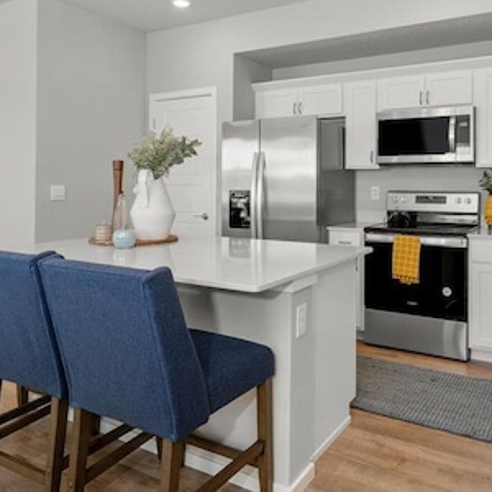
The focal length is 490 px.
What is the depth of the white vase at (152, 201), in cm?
254.1
